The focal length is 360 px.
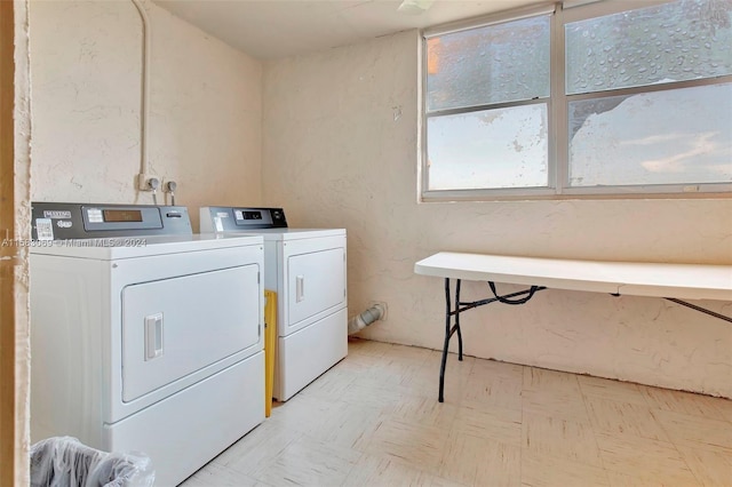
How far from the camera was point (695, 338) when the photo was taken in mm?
1933

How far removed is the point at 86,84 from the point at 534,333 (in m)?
2.92

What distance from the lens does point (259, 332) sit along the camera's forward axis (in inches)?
65.5

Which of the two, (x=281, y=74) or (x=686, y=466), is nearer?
(x=686, y=466)

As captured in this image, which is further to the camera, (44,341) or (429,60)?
(429,60)

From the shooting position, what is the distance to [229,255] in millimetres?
1493

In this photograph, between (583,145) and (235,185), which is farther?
(235,185)

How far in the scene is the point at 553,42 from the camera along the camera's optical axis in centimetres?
226

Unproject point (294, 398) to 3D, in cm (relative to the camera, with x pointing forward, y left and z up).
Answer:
(189, 38, -82)

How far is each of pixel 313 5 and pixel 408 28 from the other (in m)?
0.69

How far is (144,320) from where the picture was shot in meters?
1.15

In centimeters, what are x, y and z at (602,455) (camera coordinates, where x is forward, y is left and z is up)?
(143, -94, -85)

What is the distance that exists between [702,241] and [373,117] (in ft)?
6.95

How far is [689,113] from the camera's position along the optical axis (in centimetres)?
199

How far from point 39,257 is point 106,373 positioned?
1.62ft

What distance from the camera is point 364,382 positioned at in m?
2.07

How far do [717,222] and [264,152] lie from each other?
10.0ft

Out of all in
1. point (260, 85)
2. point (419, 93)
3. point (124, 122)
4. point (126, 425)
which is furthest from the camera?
point (260, 85)

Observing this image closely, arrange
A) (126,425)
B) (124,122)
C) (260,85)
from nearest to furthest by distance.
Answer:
1. (126,425)
2. (124,122)
3. (260,85)

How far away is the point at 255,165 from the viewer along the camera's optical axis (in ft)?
10.0

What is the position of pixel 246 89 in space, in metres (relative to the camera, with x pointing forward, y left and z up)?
(2.92, 0.98, 1.26)

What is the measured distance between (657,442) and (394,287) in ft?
5.31

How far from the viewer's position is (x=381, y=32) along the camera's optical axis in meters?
2.58
